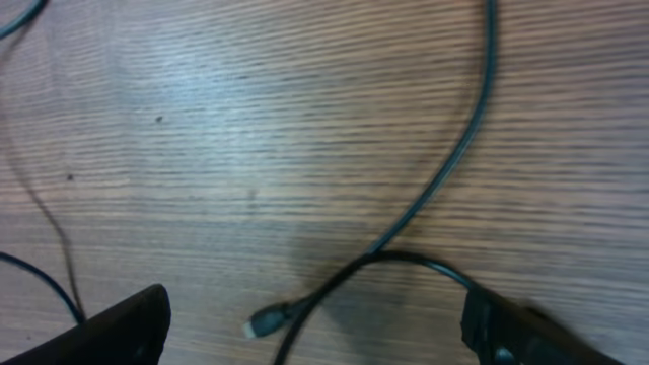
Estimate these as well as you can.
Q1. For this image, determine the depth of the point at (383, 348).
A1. Roughly 13.1 cm.

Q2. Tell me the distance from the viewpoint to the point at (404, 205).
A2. Roughly 12.2 cm.

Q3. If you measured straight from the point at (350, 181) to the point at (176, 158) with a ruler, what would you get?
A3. Roughly 7.9 cm.

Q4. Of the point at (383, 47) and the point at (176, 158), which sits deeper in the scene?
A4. The point at (176, 158).

